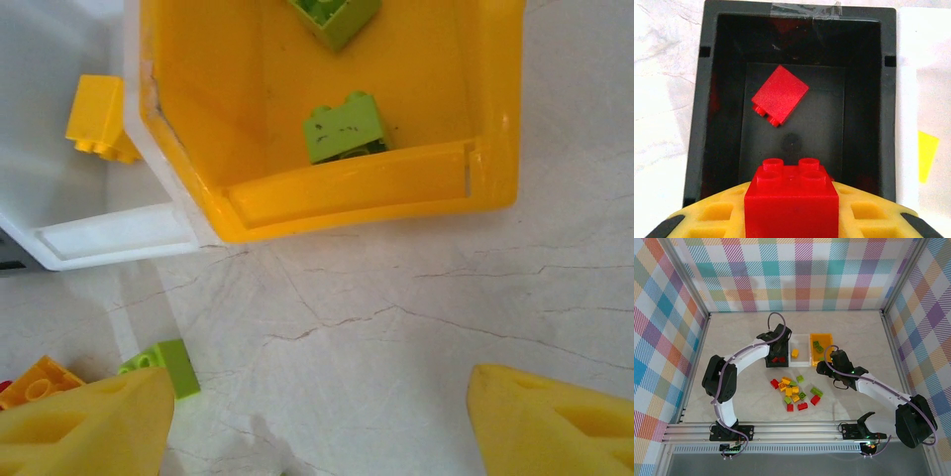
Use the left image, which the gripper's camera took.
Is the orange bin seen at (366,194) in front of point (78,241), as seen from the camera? Yes
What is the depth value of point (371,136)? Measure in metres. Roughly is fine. Approximately 0.15 m
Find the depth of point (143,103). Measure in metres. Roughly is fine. Approximately 0.14 m
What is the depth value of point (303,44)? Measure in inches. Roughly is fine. Approximately 8 in
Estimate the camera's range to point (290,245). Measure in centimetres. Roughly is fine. Approximately 20 cm
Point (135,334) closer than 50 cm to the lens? Yes
